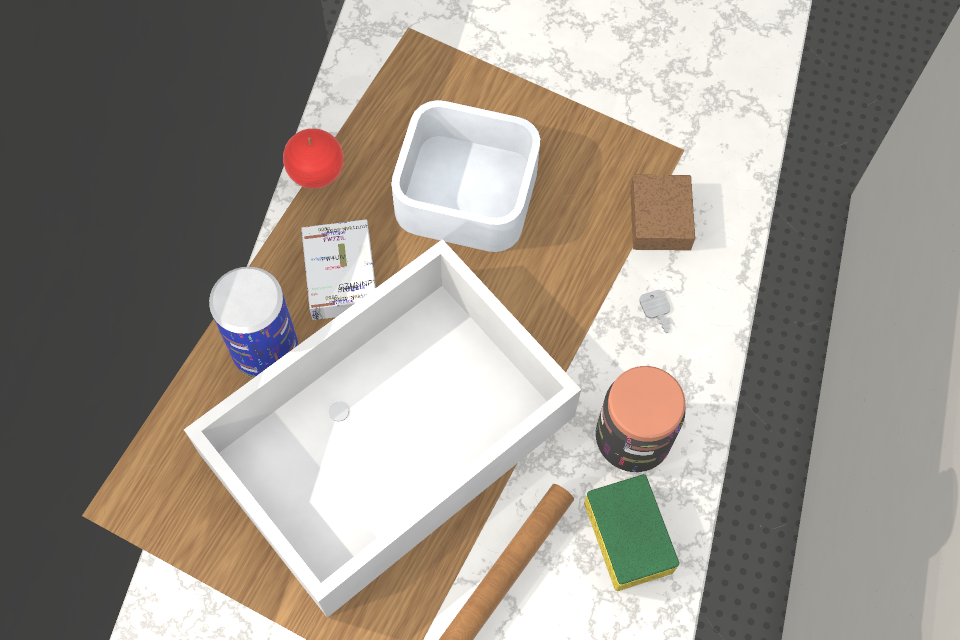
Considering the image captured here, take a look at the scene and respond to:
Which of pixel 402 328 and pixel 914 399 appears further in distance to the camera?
pixel 914 399

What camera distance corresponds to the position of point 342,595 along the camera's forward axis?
3.635 feet

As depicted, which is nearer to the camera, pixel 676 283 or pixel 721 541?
pixel 676 283

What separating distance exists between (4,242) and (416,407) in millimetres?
464

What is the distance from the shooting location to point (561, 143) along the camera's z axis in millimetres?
1334

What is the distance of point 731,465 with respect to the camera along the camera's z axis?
84.85 inches

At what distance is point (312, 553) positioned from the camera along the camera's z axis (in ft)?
3.78

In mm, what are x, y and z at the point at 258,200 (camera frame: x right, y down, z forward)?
(-379, -205, 2145)

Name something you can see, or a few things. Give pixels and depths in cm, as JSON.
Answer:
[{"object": "sponge", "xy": [631, 532], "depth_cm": 113.0}, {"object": "box", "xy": [662, 212], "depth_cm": 127.0}]

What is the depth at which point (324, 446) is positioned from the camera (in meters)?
1.19

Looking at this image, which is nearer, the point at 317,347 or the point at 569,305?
the point at 317,347

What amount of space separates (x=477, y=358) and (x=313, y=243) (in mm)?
201

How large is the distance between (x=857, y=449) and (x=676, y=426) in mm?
821

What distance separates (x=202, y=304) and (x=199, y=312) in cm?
1.4

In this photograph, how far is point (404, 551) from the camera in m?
1.15

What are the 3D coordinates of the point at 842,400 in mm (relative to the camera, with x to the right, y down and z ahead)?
(582, 129, 2010)

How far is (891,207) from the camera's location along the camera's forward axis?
198.9 cm

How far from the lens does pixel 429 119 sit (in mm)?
1298
